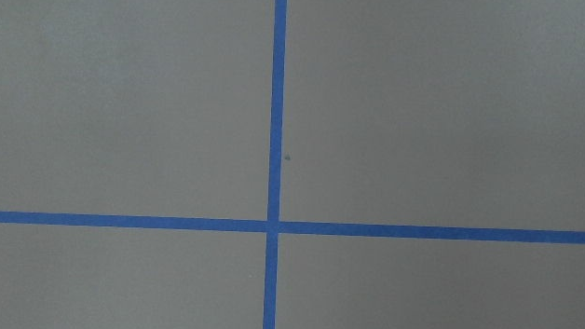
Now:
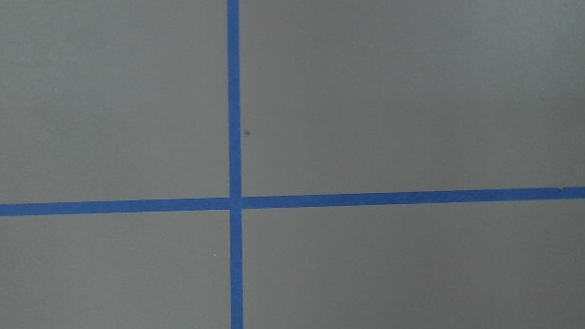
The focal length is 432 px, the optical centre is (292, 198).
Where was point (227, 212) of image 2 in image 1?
[264, 234]
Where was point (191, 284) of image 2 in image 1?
[226, 302]
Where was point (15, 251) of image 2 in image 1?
[62, 258]
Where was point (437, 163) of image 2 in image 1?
[477, 200]
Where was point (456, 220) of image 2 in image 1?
[493, 258]
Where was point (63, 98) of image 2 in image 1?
[112, 114]
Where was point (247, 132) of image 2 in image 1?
[287, 157]
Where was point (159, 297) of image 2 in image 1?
[195, 313]
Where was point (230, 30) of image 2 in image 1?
[277, 54]
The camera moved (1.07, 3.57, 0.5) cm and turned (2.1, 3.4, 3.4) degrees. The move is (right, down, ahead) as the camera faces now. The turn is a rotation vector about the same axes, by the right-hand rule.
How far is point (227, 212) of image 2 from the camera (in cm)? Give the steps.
Match in image 1: (264, 234)
Lens distortion: small
Corrected for the turn = (264, 234) rotated by (-2.1, -3.4, -3.4) degrees = (241, 253)
Parallax in y = 253 - 212 = 41 px
Pixels from centre = 253 - 198 = 55 px
Depth = (focal length * move down - pixels from centre * move ahead) / parallax = (432 * 3.57 - 55 * 0.5) / 41 = (1542.24 - 27.5) / 41 = 1514.74 / 41 = 36.9 cm
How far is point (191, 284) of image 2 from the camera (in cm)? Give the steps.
Match in image 1: (226, 302)
Lens distortion: small
Corrected for the turn = (226, 302) rotated by (-2.1, -3.4, -3.4) degrees = (206, 325)
Parallax in y = 325 - 284 = 41 px
Pixels from centre = 325 - 198 = 127 px
Depth = (focal length * move down - pixels from centre * move ahead) / parallax = (432 * 3.57 - 127 * 0.5) / 41 = (1542.24 - 63.5) / 41 = 1478.74 / 41 = 36.1 cm
